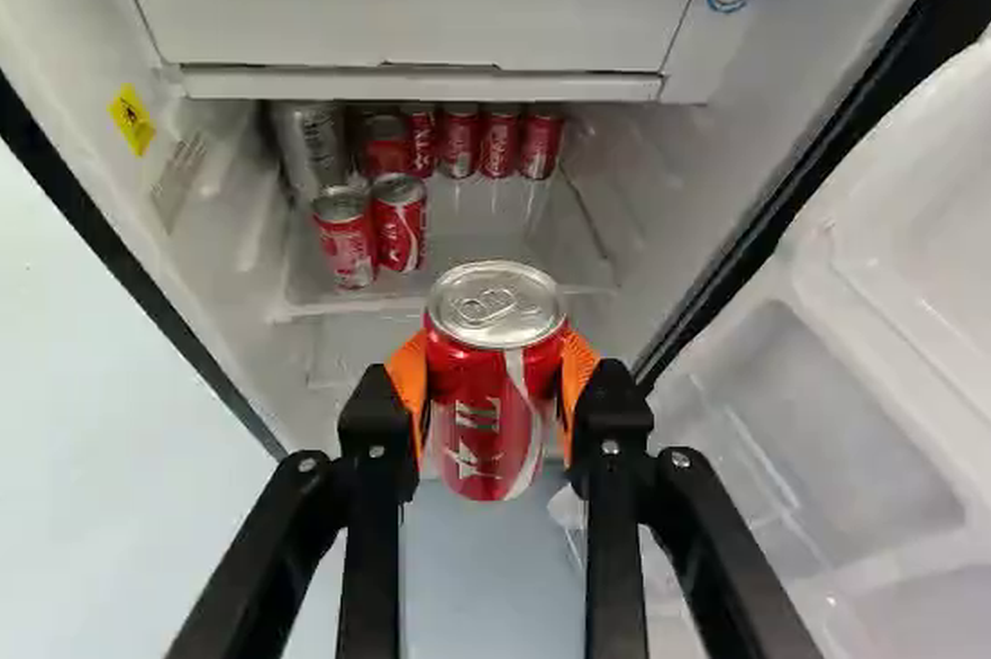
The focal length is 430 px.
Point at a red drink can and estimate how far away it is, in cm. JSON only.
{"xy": [496, 314], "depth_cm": 15.6}
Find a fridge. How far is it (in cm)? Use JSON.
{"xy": [784, 26], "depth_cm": 27.6}
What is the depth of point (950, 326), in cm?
21.6
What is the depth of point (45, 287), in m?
0.887
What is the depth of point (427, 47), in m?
0.277
